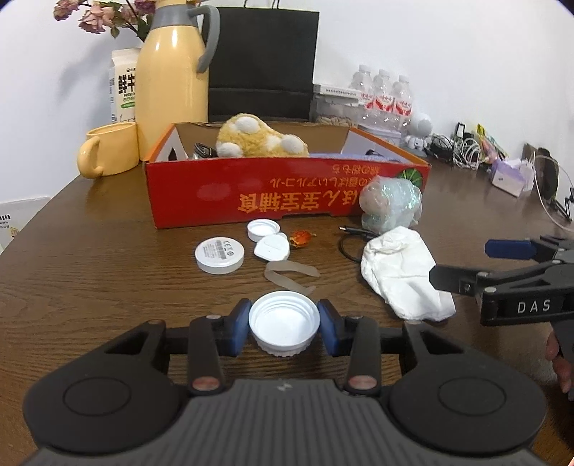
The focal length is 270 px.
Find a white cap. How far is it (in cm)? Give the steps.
Location: (283, 319)
Endpoints: (275, 291), (296, 354)
Span in the image = √((296 - 275)² + (354 - 291)²) = 66 px
Real span ≈ 3.8 cm
Distance from the camera = focal length × real span / span in the image = 270 × 3.8 / 66 = 15.5 cm
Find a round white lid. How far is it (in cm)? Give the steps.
Location: (218, 256)
Endpoints: (195, 255), (244, 255)
Span in the image = 244 - 195 = 49 px
Real span ≈ 4.0 cm
Distance from the camera = focal length × real span / span in the image = 270 × 4.0 / 49 = 22.0 cm
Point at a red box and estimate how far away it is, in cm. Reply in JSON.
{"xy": [208, 191], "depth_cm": 24.1}
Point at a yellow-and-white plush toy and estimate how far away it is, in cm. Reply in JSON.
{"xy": [244, 136], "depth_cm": 25.4}
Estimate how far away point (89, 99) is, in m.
0.52
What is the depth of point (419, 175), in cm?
29.9
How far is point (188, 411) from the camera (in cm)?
4.8
